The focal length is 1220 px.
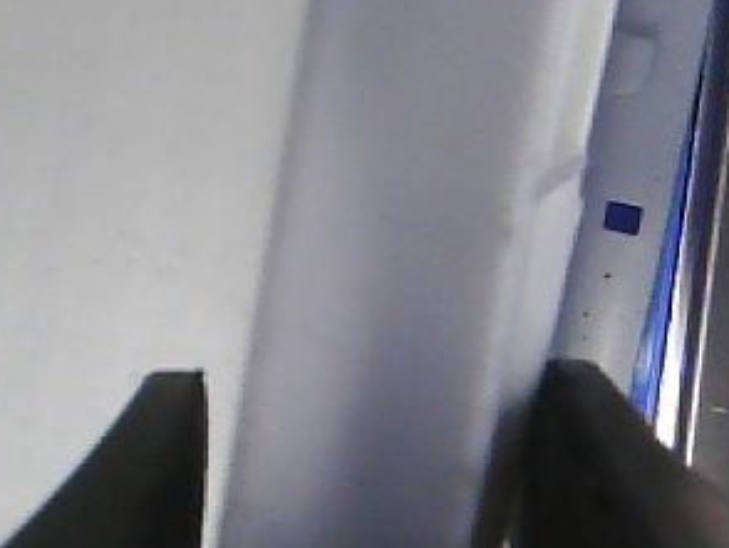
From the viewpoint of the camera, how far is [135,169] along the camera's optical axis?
0.31 metres

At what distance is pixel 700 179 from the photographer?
11.75 inches

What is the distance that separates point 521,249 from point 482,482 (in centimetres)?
1.8

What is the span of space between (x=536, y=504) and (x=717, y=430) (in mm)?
202

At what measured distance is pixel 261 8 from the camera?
0.971 feet

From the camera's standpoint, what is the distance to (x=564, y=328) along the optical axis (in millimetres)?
296

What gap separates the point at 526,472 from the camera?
110mm

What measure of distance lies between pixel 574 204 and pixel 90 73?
22.1cm

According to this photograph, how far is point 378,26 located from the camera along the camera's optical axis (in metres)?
0.08

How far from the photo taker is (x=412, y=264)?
0.08m

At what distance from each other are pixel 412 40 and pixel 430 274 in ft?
0.05

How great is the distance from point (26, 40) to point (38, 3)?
1.0 cm

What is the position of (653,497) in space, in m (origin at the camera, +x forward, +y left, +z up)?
(0.090, -0.021, -0.016)

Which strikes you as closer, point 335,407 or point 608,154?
point 335,407

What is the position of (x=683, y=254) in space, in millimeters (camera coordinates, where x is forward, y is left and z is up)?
(300, -77, 5)

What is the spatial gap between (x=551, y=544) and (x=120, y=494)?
0.115 feet

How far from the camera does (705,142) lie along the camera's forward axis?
29.9 centimetres

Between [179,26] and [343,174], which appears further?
[179,26]

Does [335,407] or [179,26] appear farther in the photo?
[179,26]

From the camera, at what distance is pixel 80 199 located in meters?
0.32

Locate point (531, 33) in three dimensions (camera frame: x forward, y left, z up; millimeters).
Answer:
(80, -11, 16)
